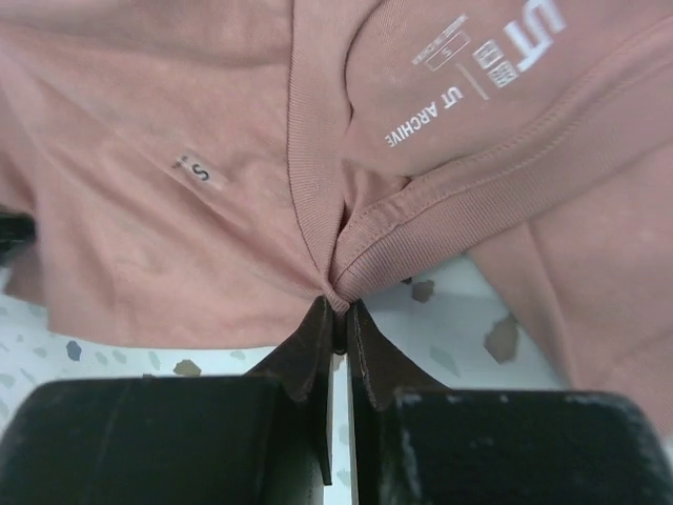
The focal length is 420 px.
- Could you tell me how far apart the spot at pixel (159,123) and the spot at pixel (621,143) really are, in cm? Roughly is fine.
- My estimate is 16 cm.
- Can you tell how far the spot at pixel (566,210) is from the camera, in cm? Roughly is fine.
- About 13 cm from the camera.
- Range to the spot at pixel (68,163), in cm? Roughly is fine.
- I'd estimate 19 cm.
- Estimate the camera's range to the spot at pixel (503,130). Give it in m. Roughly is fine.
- Depth: 0.12 m.
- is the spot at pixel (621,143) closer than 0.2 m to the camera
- yes
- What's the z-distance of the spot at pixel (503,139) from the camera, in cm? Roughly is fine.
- About 12 cm.
